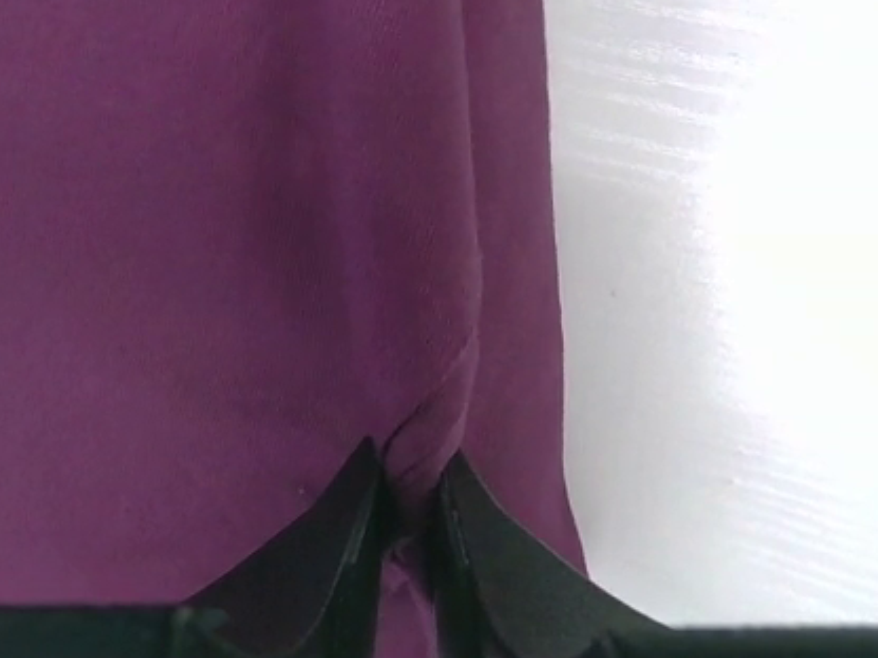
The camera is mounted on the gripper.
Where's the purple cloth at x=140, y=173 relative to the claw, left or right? left
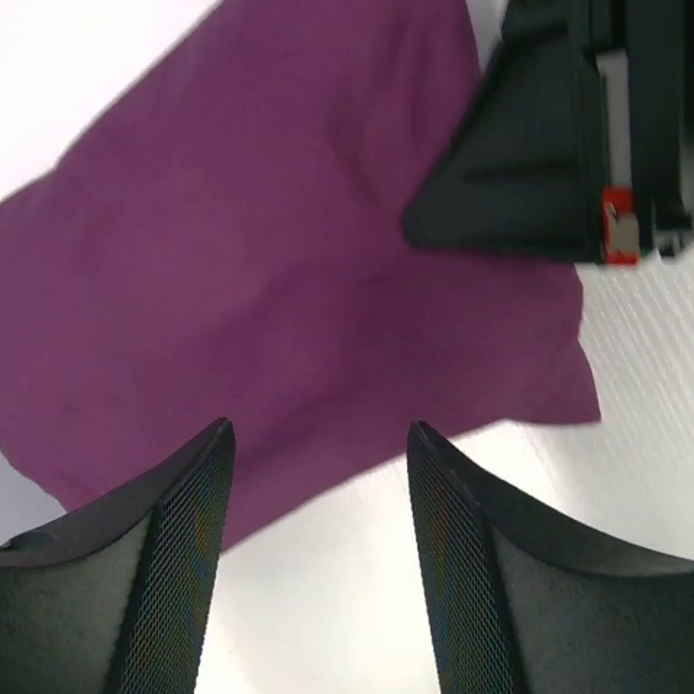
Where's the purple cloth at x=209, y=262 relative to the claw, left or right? left
